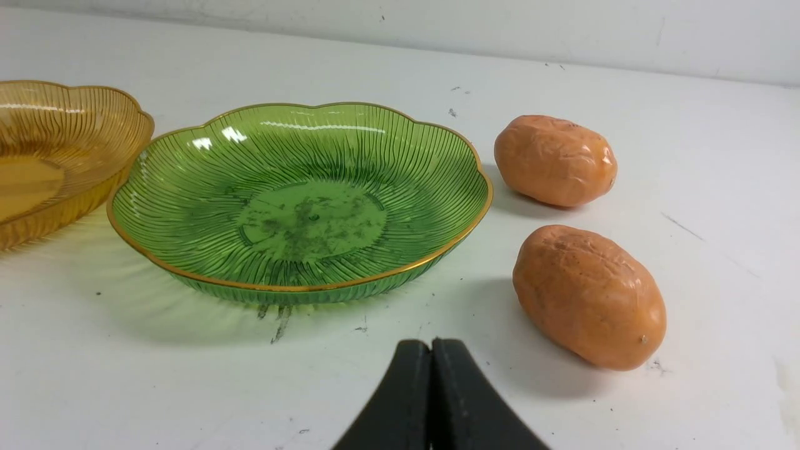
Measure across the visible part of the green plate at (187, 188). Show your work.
Physical size ≈ 23.6 cm
Edges: (107, 208), (490, 201)
Apparent size = √((490 - 107)² + (208 - 201)²) = 383 px
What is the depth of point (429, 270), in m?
0.370
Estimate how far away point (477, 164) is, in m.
0.413
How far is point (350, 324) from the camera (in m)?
0.328
